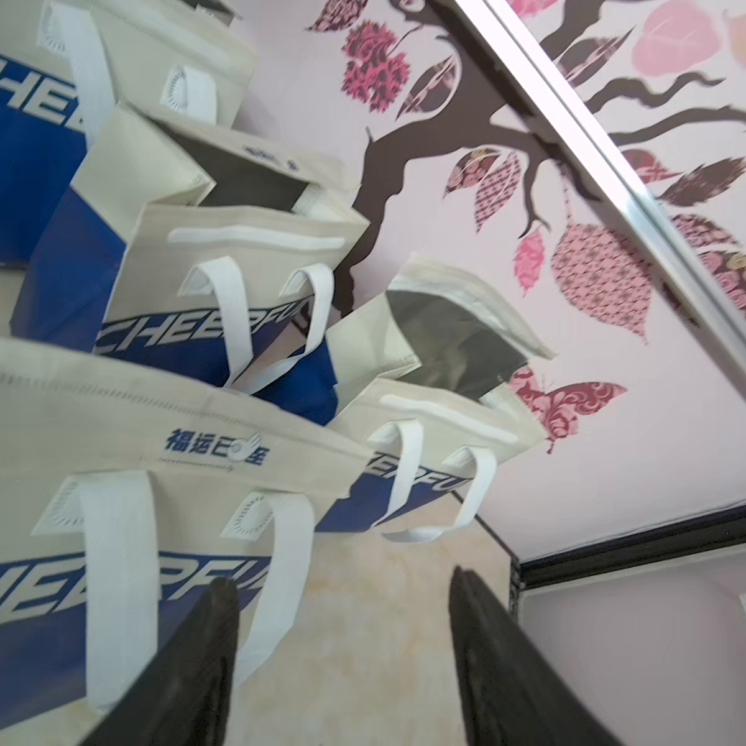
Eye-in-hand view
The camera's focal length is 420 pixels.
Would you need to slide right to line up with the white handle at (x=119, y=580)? No
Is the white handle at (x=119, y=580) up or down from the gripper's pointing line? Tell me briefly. It's down.
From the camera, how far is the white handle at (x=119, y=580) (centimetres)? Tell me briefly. Close to 15.7 cm.
